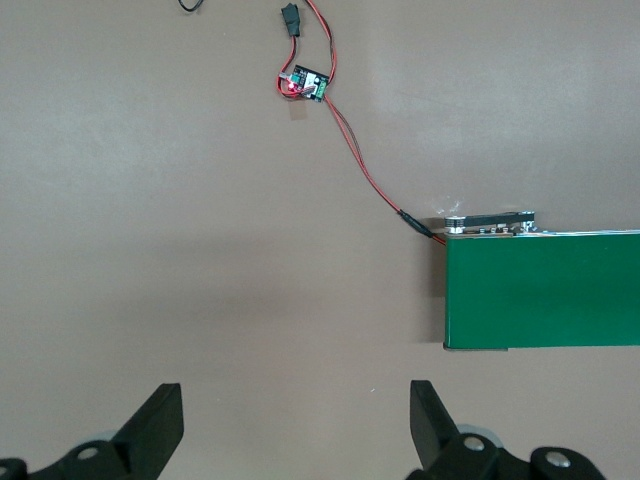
Input: depth check: the spot at (450, 347) vs the spot at (66, 437), which is farther
Output: The spot at (66, 437)
Input: Say which is nearer to the lens: the spot at (459, 67) or the spot at (256, 342).
Output: The spot at (459, 67)
Input: does the camera sit more than 30 centimeters from the spot at (53, 296)
Output: Yes
